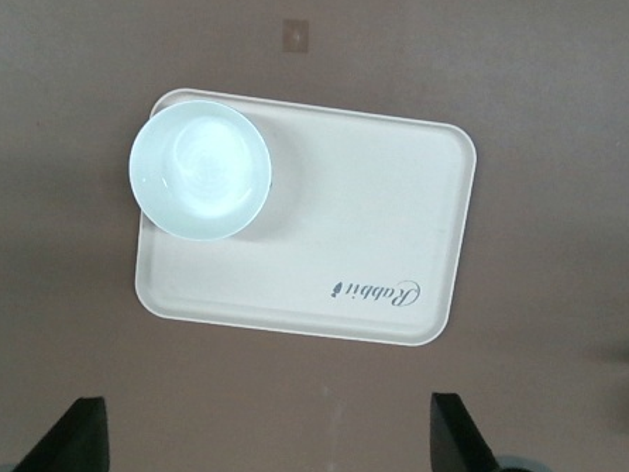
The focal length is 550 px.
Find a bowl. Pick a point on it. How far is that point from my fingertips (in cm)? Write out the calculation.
Where the fingertips would meet: at (271, 405), depth ≈ 16.4 cm
Bowl: at (199, 158), depth ≈ 49.6 cm
Ahead = object depth - fingertip depth = 49.6 - 16.4 = 33.2 cm
Right of the fingertips ≈ -8.6 cm
Down from the fingertips ≈ -9.9 cm
Distance = sqrt(ahead^2 + right^2 + down^2) = sqrt(33.2^2 + (-8.6)^2 + (-9.9)^2) = 35.7 cm
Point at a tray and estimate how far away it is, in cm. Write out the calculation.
Location: (347, 255)
Edge pixels: (289, 331), (317, 108)
Size in the image = sqrt((317 - 289)^2 + (331 - 108)^2) = 225 px
Actual size ≈ 22.0 cm
Distance = focal length * actual size / size in the image = 550 * 22.0 / 225 = 53.8 cm
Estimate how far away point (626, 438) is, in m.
0.575
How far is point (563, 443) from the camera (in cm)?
57.3
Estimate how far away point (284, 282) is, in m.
0.534
